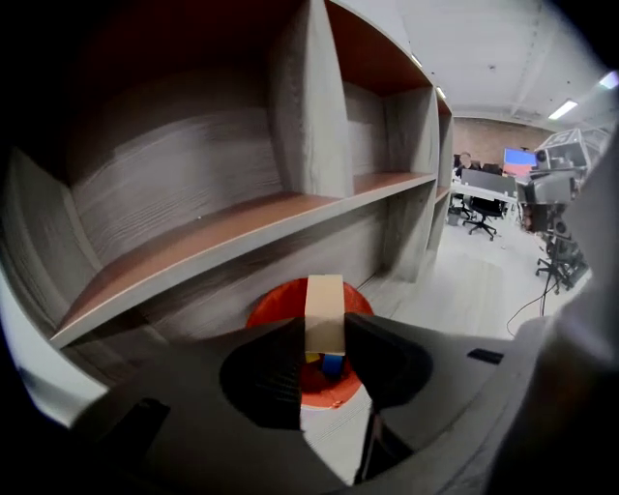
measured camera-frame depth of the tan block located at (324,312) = 10.0 centimetres.
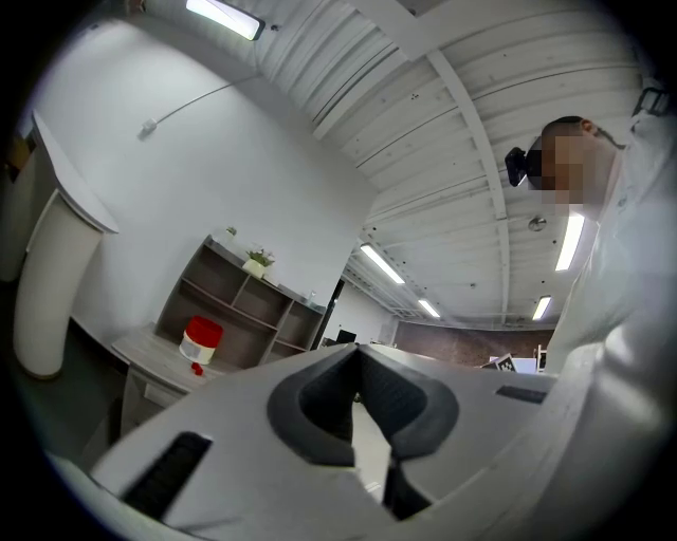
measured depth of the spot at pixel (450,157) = 122.0 centimetres.
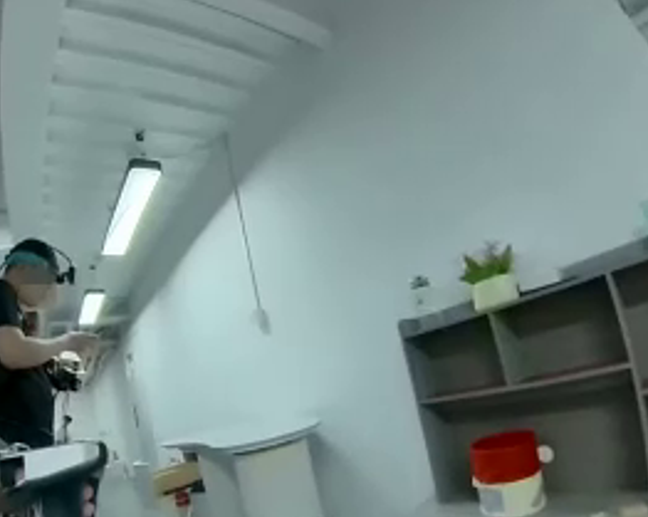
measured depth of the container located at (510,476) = 78.9 centimetres.
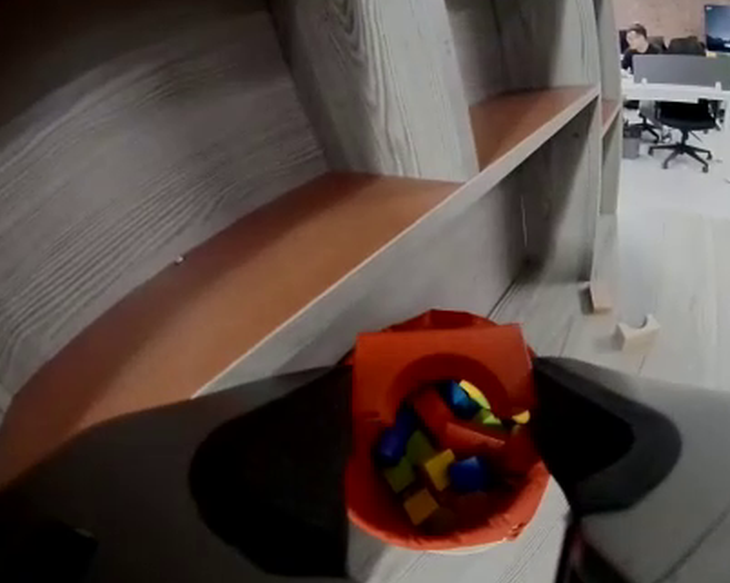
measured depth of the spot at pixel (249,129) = 16.4 centimetres.
